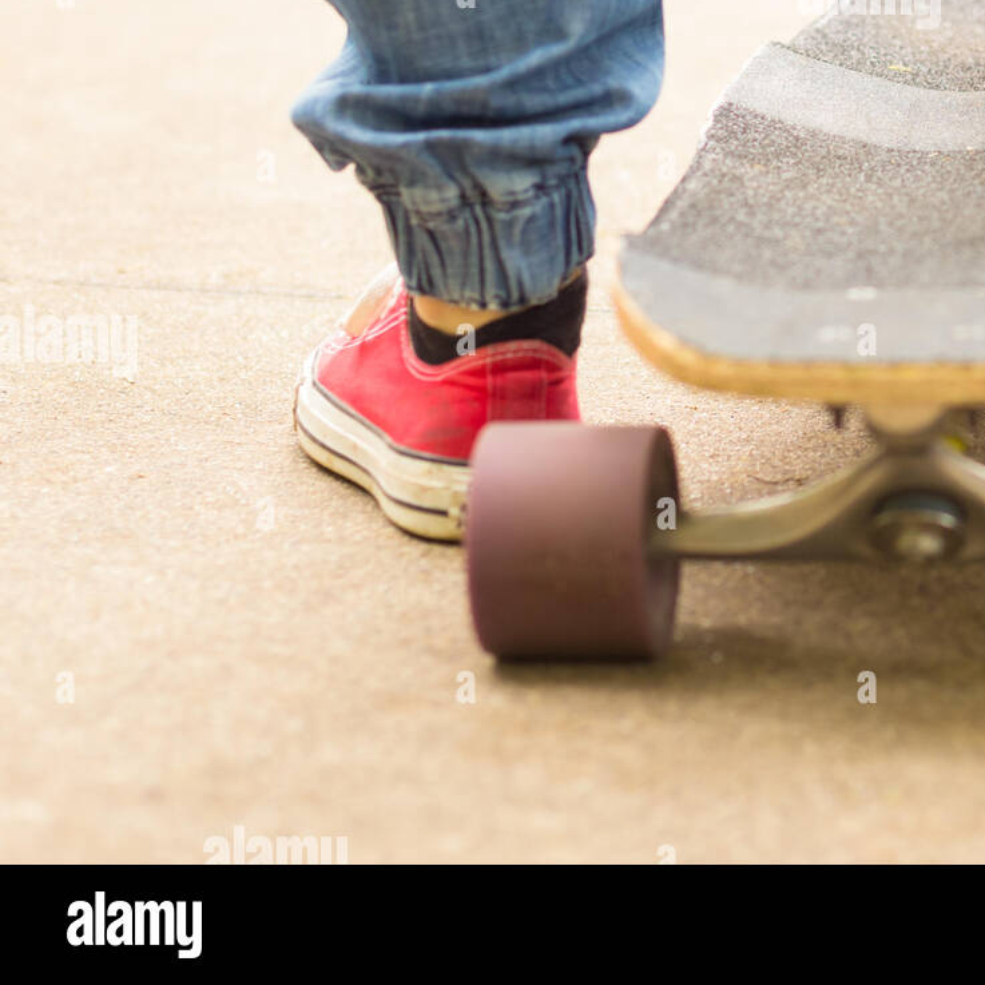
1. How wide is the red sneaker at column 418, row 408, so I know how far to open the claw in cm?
Best guess: 9.5 cm.
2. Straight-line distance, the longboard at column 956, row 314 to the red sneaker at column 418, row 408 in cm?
The distance is about 21.4 cm.
